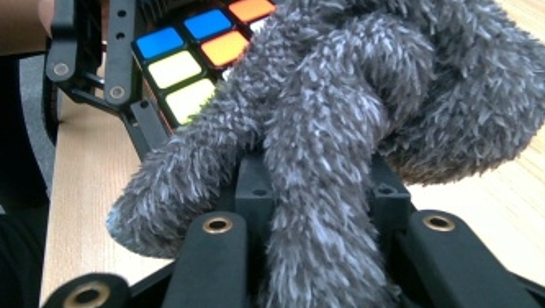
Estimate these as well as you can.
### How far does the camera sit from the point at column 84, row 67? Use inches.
5.2 in

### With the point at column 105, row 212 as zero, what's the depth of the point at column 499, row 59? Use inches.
-6.6 in

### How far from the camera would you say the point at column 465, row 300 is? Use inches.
2.0 in

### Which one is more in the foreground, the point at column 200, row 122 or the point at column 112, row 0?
The point at column 200, row 122

